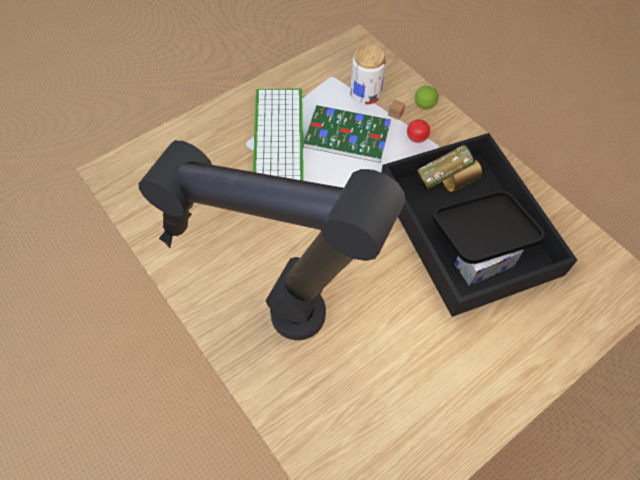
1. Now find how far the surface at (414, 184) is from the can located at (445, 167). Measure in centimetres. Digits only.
13
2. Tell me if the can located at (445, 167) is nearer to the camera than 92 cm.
no
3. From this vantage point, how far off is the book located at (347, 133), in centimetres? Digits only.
158
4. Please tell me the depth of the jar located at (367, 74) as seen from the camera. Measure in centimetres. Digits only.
155
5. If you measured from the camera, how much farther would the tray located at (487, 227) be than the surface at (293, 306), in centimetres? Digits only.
21
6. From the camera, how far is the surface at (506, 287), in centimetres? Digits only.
129
